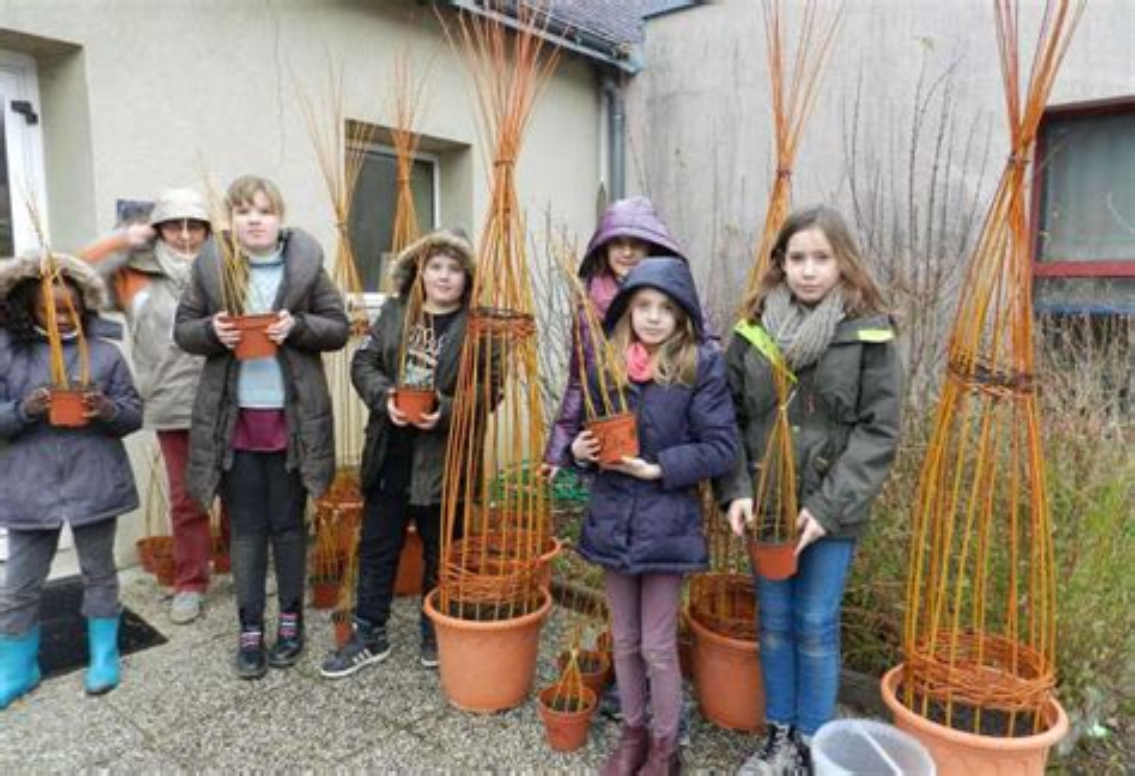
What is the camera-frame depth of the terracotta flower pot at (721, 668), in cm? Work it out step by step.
Edges: (689, 617), (757, 732)
True size across the view: about 40.2 cm
Apparent size = sqrt((757 - 689)^2 + (732 - 617)^2) = 134 px
Focal length: about 770 px
Distance from the camera = focal length * true size / apparent size = 770 * 40.2 / 134 = 231.0 cm
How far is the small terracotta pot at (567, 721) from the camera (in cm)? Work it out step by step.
Edges: (552, 687), (553, 750)
True size across the view: about 18.0 cm
Apparent size = sqrt((553 - 552)^2 + (750 - 687)^2) = 63 px
Distance from the camera = focal length * true size / apparent size = 770 * 18.0 / 63 = 220.0 cm
